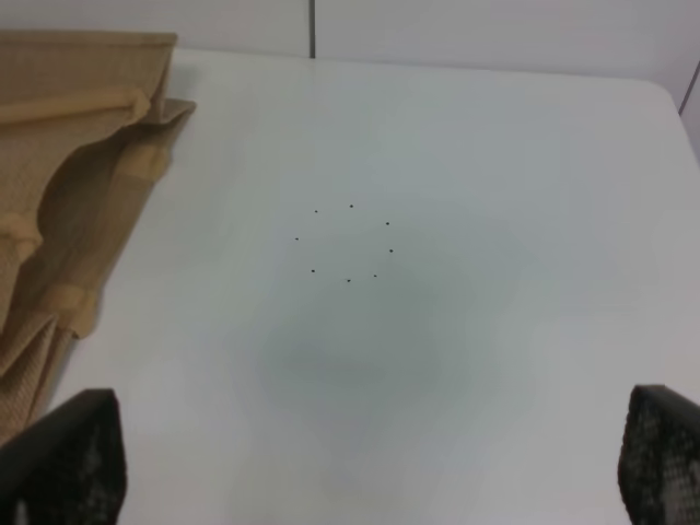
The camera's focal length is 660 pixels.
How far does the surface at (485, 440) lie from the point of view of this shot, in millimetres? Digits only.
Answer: 419
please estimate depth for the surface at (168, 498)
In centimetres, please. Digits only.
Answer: 39.2
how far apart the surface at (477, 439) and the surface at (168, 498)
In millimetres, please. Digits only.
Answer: 189
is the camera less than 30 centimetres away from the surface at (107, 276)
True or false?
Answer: false
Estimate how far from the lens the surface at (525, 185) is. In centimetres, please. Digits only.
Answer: 58.3
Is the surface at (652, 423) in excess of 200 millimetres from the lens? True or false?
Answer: false
